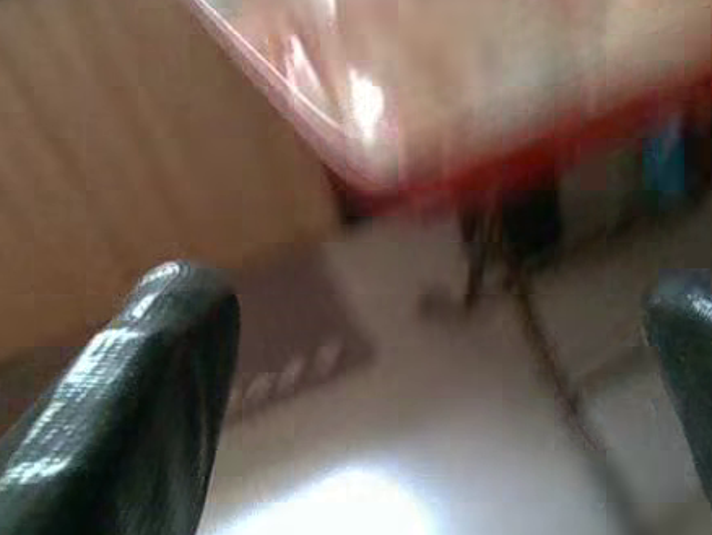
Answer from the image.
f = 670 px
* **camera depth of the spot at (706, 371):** 0.083 metres
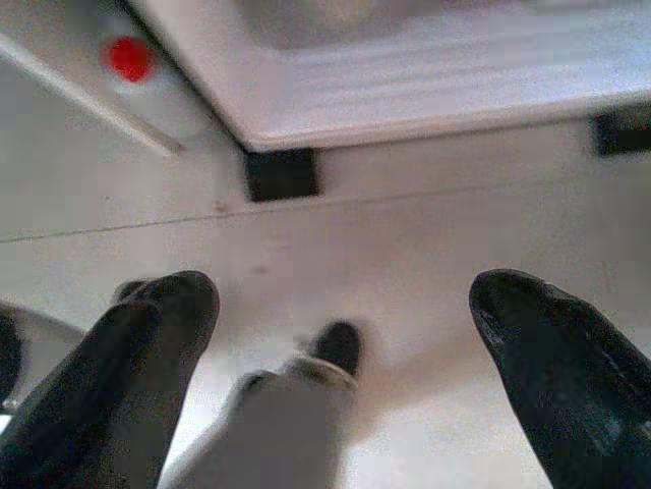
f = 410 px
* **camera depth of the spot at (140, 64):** 0.421 metres
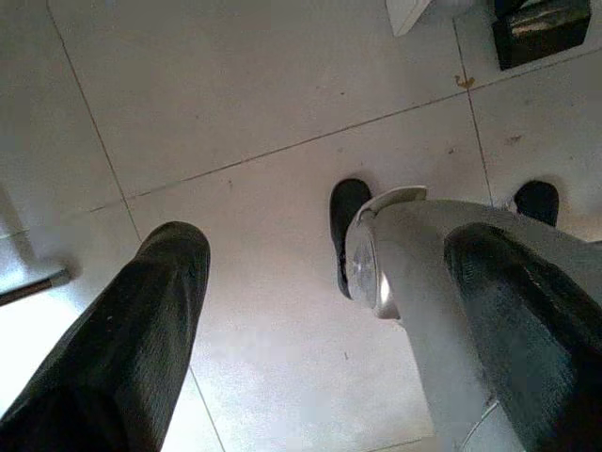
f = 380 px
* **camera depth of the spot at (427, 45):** 0.562 metres
